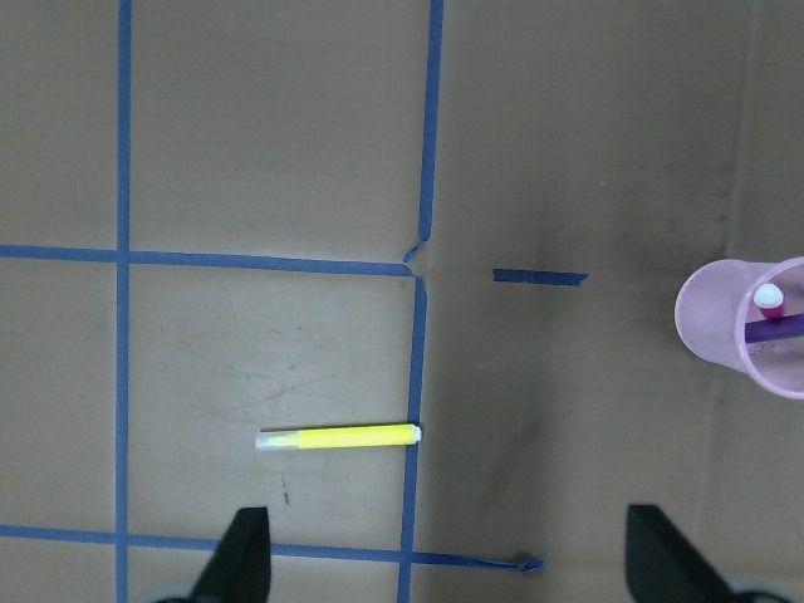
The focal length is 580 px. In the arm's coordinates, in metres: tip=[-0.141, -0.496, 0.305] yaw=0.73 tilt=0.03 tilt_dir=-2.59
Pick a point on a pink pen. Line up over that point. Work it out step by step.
Pink pen: pixel (769, 298)
Going straight down, the gripper lands at: (430, 337)
Offset right in the picture: about 0.200 m
Offset up in the picture: about 0.040 m
Picture right, in the arm's axes = (cos(yaw), sin(yaw)) = (cos(0.73), sin(0.73)) = (0.745, 0.667)
Picture up, in the arm's axes = (-sin(yaw), cos(yaw)) = (-0.667, 0.745)
Move = offset right * picture right + offset up * picture up = 0.200 * (0.745, 0.667) + 0.040 * (-0.667, 0.745) = (0.122, 0.163) m
Goal = tip + move = (-0.141, -0.496) + (0.122, 0.163) = (-0.019, -0.333) m
Length of the move = sqrt(0.122^2 + 0.163^2) = 0.204 m
Lined up before the move (within 0.02 m)? 0.204 >= 0.02, so no
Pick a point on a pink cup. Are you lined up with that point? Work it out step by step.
Pink cup: pixel (716, 307)
Going straight down, the gripper lands at: (430, 337)
Offset right in the picture: about 0.192 m
Offset up in the picture: about 0.029 m
Picture right, in the arm's axes = (cos(yaw), sin(yaw)) = (cos(0.73), sin(0.73)) = (0.745, 0.667)
Picture up, in the arm's axes = (-sin(yaw), cos(yaw)) = (-0.667, 0.745)
Move = offset right * picture right + offset up * picture up = 0.192 * (0.745, 0.667) + 0.029 * (-0.667, 0.745) = (0.124, 0.150) m
Goal = tip + move = (-0.141, -0.496) + (0.124, 0.150) = (-0.017, -0.346) m
Length of the move = sqrt(0.124^2 + 0.150^2) = 0.195 m
Lined up (within 0.02 m)? 0.195 >= 0.02, so no
